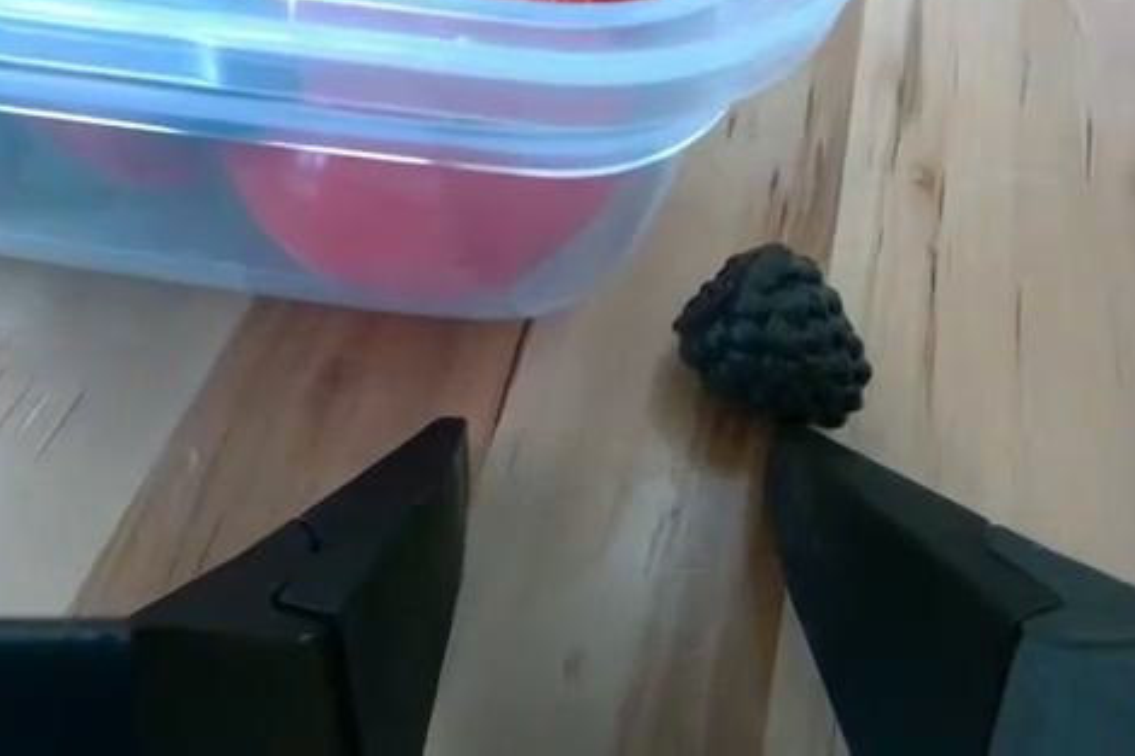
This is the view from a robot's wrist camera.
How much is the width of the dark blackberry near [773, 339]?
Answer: 2.6 cm
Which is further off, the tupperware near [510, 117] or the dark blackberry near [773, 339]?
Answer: The dark blackberry
